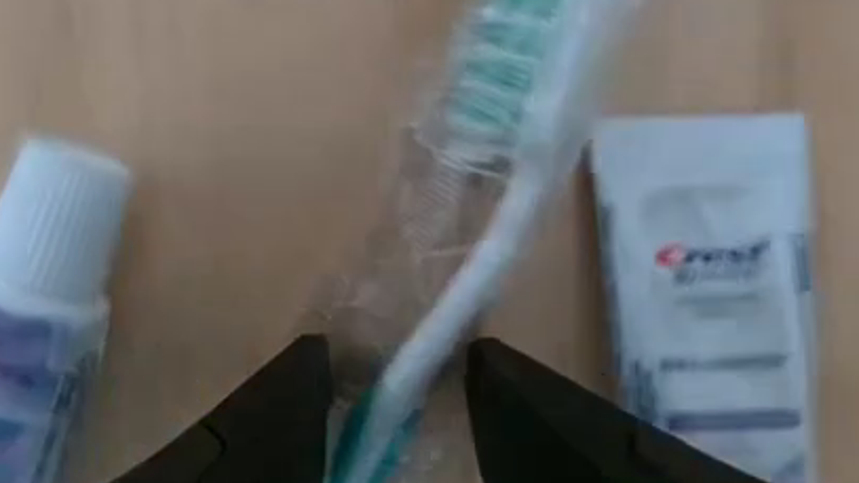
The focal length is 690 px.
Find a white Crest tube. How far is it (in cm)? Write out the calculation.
Location: (710, 300)
Edge pixels: (608, 312), (811, 306)
Apparent span = √((811 − 608)² + (312 − 306)²) = 203 px
Actual span ≈ 3.2 cm
Depth = focal length × actual span ÷ apparent span = 690 × 3.2 ÷ 203 = 10.9 cm
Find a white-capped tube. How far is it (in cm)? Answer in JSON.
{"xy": [3, 344], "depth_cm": 8.6}
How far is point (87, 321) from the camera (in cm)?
9.2
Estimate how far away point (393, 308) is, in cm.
10.8
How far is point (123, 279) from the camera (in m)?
0.105
